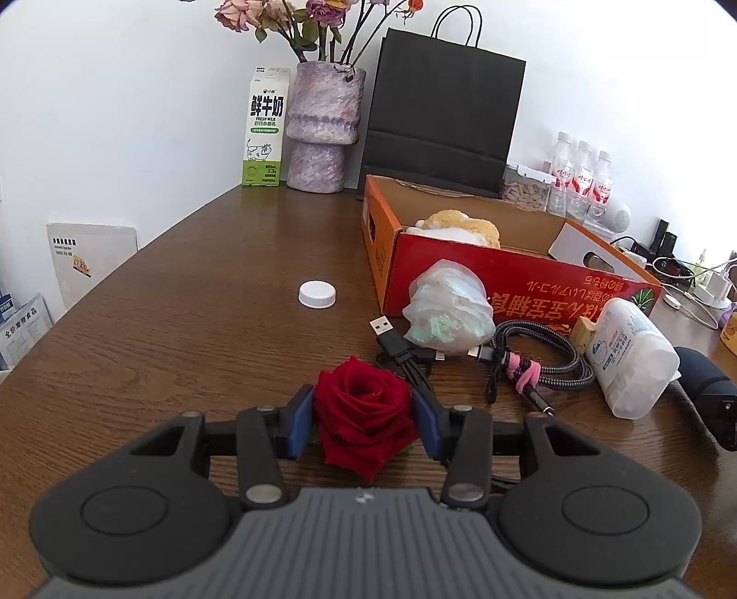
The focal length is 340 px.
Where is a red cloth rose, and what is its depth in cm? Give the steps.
Location: (362, 404)
Endpoints: (318, 428), (411, 409)
Size in pixels = sqrt((411 - 318)**2 + (428 - 409)**2) = 95 px
Real size ~ 3.8 cm
Depth = focal length * real size / size in pixels = 340 * 3.8 / 95 = 13.6 cm
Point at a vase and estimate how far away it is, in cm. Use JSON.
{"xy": [323, 113], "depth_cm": 50.8}
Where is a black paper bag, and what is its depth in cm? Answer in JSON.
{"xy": [443, 104], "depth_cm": 50.7}
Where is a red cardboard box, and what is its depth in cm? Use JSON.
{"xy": [525, 284], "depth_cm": 26.1}
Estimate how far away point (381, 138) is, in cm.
54.1
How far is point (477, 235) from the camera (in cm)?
33.6
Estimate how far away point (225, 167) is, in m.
0.674
